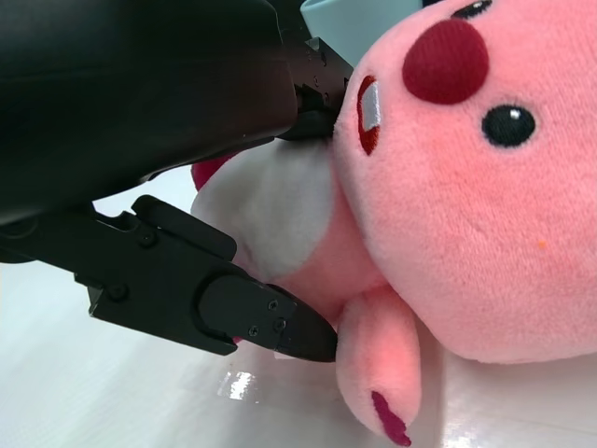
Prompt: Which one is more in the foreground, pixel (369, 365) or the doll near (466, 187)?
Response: The doll near (466, 187).

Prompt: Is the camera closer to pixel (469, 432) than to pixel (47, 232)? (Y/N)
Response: N.

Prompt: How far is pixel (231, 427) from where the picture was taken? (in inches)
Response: Around 5.8 in.

